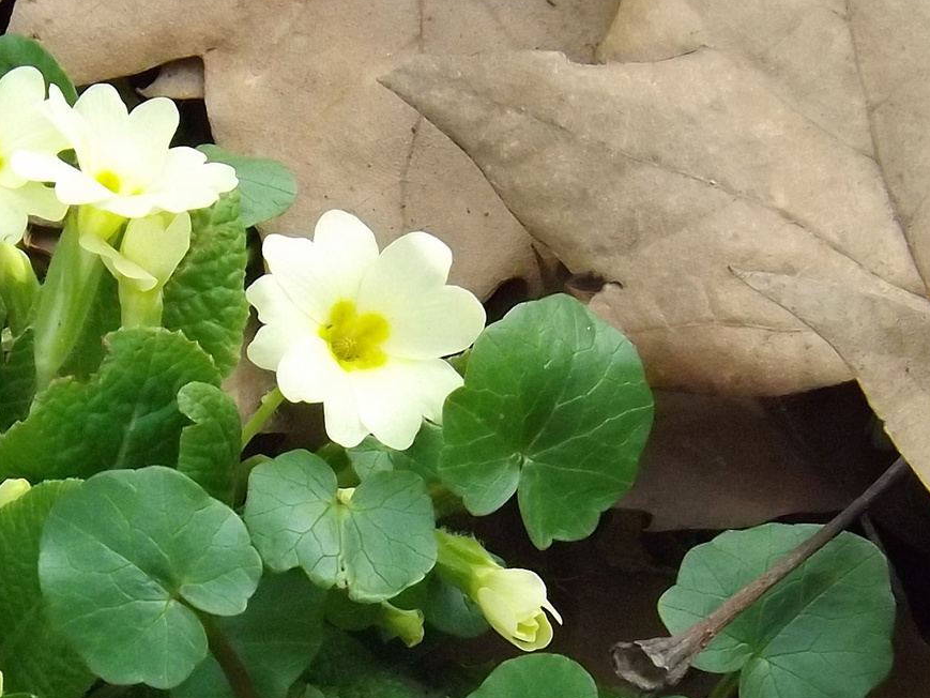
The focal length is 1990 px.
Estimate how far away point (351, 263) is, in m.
0.267
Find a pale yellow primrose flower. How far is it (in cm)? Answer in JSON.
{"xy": [363, 328], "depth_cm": 26.9}
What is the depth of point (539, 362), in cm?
26.8
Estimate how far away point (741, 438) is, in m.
0.307
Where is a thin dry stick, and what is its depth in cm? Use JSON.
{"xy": [694, 640], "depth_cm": 27.4}
